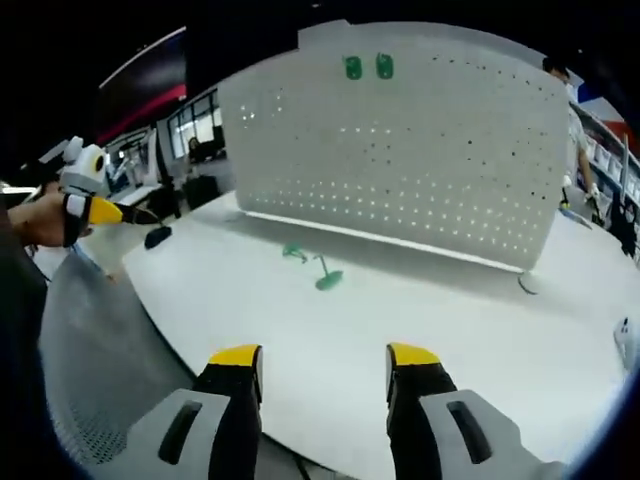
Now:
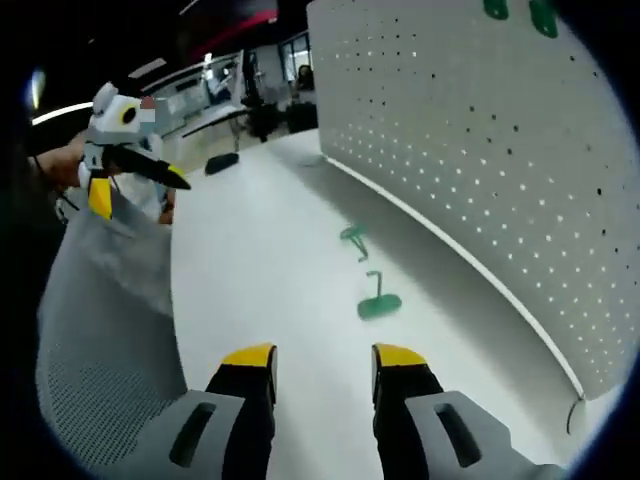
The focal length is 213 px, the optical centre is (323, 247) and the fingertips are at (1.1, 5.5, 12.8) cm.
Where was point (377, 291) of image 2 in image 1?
[324, 271]
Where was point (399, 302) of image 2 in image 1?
[344, 274]
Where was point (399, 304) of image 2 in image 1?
[344, 275]
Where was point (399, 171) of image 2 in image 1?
[317, 203]
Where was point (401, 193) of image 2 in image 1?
[320, 218]
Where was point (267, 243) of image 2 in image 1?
[229, 275]
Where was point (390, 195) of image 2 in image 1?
[310, 223]
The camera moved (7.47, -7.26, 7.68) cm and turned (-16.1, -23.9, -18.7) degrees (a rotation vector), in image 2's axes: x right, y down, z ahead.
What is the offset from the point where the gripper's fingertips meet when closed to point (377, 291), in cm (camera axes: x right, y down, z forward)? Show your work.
Same point in image 1: (324, 271)
Lens distortion: small
With the camera's turn undone = (324, 271) rotated by (16.1, 23.9, 18.7) degrees = (419, 225)
Parallax in y = 225 - 291 = -66 px
Pixels from centre = 225 - 247 = -22 px
Depth = (focal length · move down - pixels from centre · move ahead) / parallax = (213 · (-7.26) - (-22) · 7.68) / (-66) = (-1546.38 - (-168.96)) / (-66) = -1377.42 / (-66) = 20.9 cm
Right of the camera ≈ 5.5 cm
Down from the camera ≈ 4.5 cm
Offset = (right, down, depth) - fingertips = (5.5, 4.5, 20.9) - (1.1, 5.5, 12.8) = (4.4, -1.0, 8.1) cm
Between the fingers? no
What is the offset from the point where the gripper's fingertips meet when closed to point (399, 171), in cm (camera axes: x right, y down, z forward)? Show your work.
Same point in image 1: (317, 203)
Lens distortion: too large to triangulate
Depth ≈ 28.3 cm
Right of the camera ≈ 11.1 cm
Down from the camera ≈ -11.1 cm
Offset = (right, down, depth) - fingertips = (11.1, -11.1, 28.3) - (1.1, 5.5, 12.8) = (10.0, -16.6, 15.5) cm
Between the fingers? no
